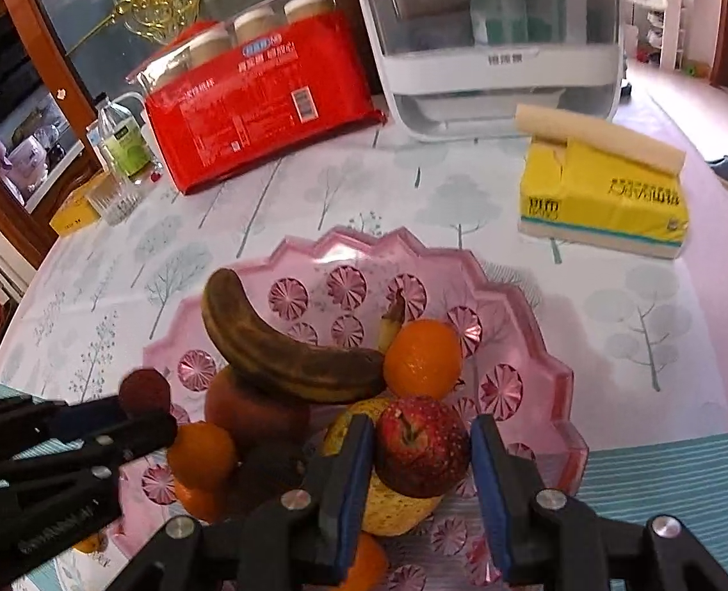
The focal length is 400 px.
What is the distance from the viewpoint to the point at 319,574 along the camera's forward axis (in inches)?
2.49

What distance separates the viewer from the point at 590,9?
246 millimetres

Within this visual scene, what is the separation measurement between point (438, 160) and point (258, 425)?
0.31 meters

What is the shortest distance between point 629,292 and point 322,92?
395 mm

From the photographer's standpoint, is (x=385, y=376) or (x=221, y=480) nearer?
(x=221, y=480)

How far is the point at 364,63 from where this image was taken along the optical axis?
1.546ft

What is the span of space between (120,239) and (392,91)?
1.482 feet

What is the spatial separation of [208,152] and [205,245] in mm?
133

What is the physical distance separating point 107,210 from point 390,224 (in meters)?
0.51

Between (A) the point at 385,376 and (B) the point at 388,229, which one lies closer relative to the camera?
(A) the point at 385,376

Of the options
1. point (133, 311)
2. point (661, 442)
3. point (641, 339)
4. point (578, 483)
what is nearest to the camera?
point (578, 483)

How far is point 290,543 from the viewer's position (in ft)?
0.22

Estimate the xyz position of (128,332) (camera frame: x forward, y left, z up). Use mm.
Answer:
(378, 265, -36)

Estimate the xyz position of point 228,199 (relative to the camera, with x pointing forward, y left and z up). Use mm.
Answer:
(466, 174, 122)

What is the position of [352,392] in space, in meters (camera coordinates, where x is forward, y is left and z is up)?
(0.200, 0.007, -0.050)

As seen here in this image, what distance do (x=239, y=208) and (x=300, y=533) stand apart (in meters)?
0.43

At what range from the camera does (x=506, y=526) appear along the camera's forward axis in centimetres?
6.6

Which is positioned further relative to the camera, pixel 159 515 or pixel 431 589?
pixel 159 515

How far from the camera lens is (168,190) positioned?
0.56 m

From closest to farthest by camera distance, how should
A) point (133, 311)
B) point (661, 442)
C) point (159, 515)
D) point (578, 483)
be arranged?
point (578, 483)
point (661, 442)
point (159, 515)
point (133, 311)

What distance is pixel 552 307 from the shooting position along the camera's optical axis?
249mm

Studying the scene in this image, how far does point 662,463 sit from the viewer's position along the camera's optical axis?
0.534 ft

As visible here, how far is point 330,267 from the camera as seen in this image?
258mm
